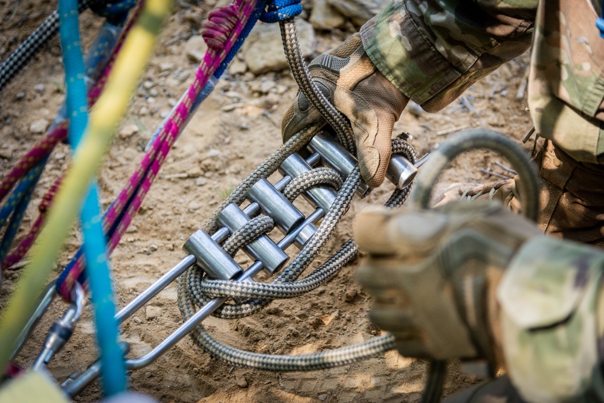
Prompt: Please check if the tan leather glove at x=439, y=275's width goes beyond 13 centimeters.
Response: nope

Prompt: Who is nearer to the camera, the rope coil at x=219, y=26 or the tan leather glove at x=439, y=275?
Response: The tan leather glove.

